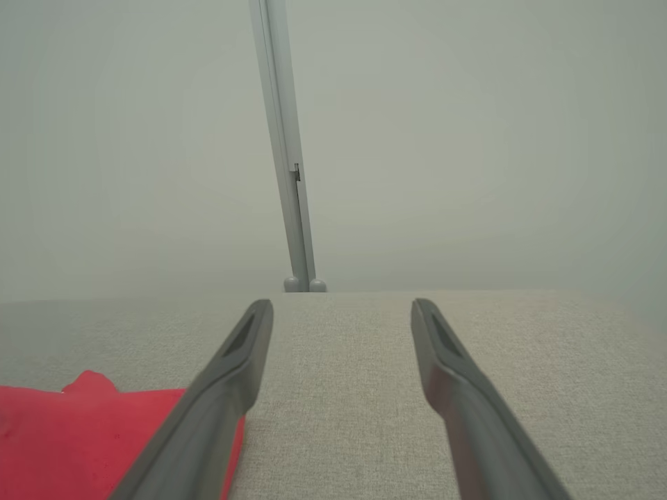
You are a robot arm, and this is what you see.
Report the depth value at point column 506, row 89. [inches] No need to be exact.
24 inches
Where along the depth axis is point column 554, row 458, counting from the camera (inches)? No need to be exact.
9 inches
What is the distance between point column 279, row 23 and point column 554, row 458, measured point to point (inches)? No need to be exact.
28 inches
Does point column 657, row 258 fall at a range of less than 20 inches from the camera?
Nope
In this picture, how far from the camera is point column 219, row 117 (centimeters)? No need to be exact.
71 centimeters
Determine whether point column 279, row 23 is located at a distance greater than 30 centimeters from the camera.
Yep
